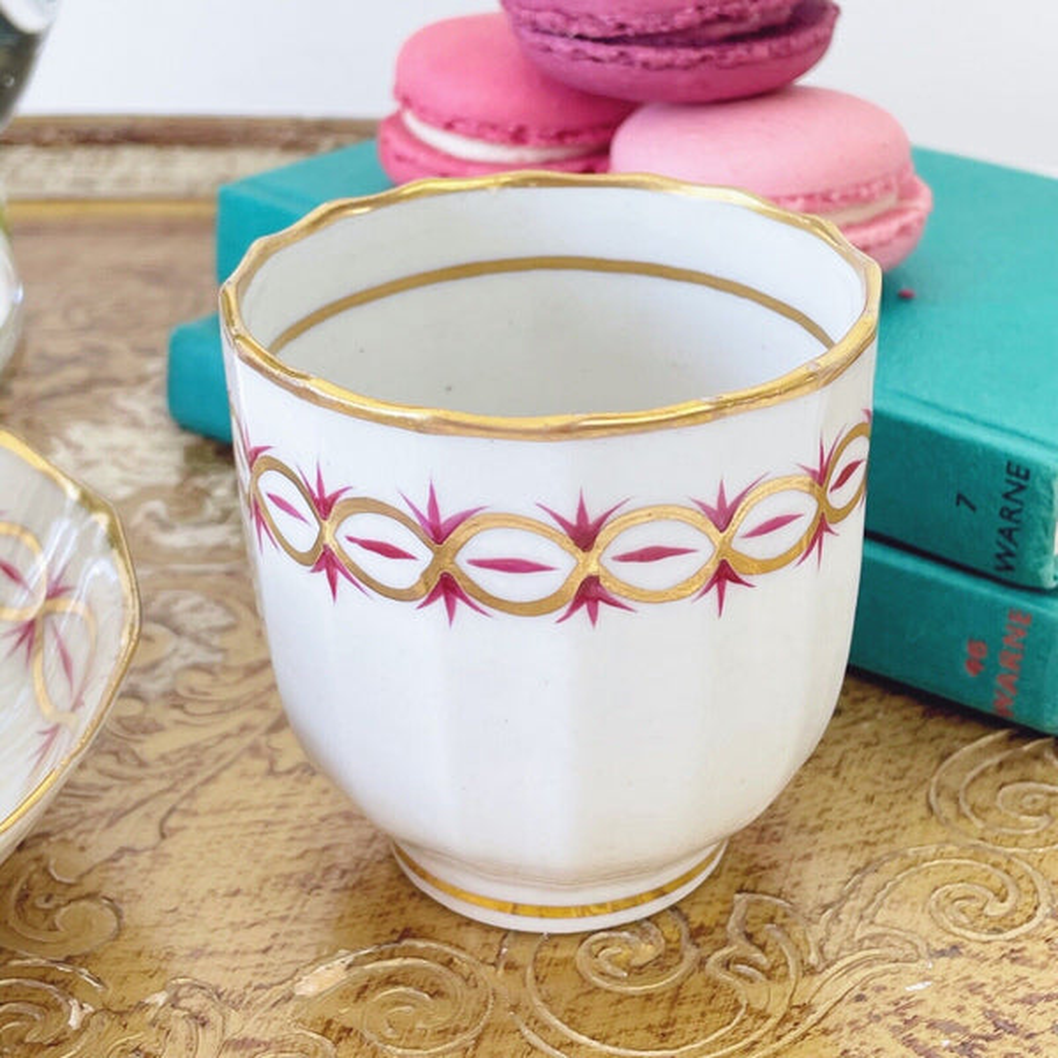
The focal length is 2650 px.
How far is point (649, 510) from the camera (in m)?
0.260
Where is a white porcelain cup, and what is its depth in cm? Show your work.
Location: (554, 519)
Edges: (538, 175), (575, 926)
Apparent span = sqrt((575 - 538)^2 + (926 - 175)^2) = 752 px
Physical span: about 7.8 cm
Distance from the camera = focal length * physical span / apparent span = 2650 * 7.8 / 752 = 27.5 cm
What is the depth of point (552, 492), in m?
0.258
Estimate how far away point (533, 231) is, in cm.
30.9
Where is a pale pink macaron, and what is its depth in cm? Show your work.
Location: (794, 161)
Edges: (625, 122), (931, 196)
Apparent span = sqrt((931 - 625)^2 + (196 - 122)^2) = 315 px
Physical span: about 4.2 cm
Distance from the camera = focal length * physical span / apparent span = 2650 * 4.2 / 315 = 35.3 cm
